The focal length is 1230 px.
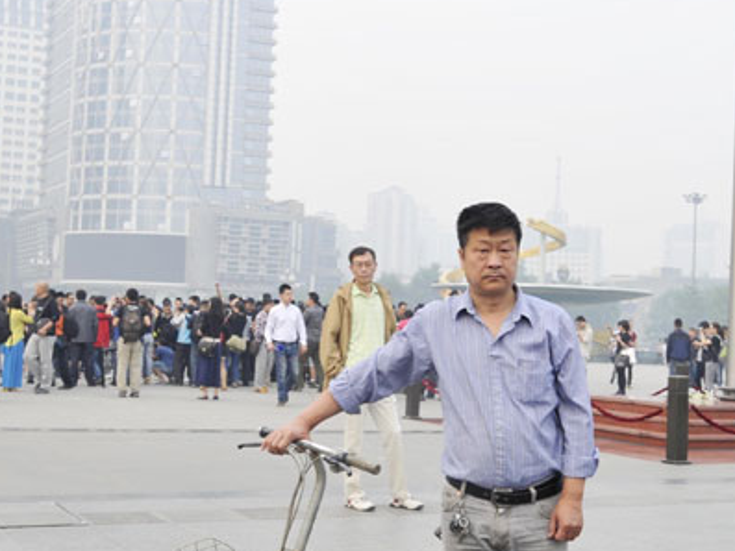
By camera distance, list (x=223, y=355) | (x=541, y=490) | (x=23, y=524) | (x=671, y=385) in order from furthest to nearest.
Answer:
(x=223, y=355) > (x=671, y=385) > (x=23, y=524) > (x=541, y=490)

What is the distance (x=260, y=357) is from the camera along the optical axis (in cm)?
2228

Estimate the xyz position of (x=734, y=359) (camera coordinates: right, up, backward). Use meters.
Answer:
(4.75, -1.10, -15.76)

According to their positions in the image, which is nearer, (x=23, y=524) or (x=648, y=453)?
(x=23, y=524)

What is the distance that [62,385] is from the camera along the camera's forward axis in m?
22.3

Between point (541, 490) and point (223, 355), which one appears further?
point (223, 355)

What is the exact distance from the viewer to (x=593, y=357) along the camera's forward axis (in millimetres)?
49329

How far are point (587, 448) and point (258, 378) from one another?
18777 millimetres

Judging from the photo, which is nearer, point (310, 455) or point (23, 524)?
point (310, 455)

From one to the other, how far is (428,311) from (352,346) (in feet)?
16.5

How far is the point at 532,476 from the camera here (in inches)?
145

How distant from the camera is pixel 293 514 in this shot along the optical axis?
3.89 m

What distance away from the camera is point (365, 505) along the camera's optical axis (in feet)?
29.2

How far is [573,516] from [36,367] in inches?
728

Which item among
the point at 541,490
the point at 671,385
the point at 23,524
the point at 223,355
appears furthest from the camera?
the point at 223,355

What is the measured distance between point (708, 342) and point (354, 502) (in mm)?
20222

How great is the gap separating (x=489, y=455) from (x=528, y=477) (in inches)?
5.2

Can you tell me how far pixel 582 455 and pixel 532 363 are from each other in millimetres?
317

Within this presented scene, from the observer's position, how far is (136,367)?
20538mm

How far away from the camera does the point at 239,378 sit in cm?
2367

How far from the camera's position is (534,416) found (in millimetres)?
3707

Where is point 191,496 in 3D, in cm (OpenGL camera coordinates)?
(-132, -167, -928)

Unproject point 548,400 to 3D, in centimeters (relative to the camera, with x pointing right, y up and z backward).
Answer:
(56, -39, -376)
